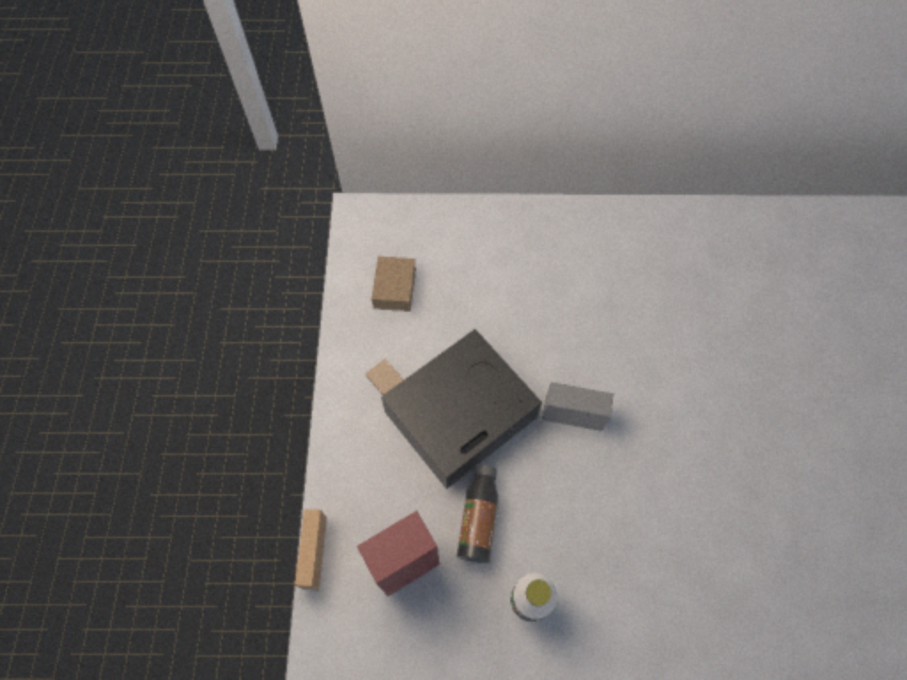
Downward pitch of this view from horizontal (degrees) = 65
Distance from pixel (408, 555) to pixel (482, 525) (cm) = 15
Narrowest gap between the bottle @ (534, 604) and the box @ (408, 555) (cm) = 10
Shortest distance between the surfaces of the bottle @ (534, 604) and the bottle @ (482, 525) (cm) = 4
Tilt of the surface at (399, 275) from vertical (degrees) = 90
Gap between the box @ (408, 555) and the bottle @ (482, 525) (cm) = 2
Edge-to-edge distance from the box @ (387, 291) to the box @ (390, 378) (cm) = 9
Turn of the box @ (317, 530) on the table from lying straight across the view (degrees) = 88
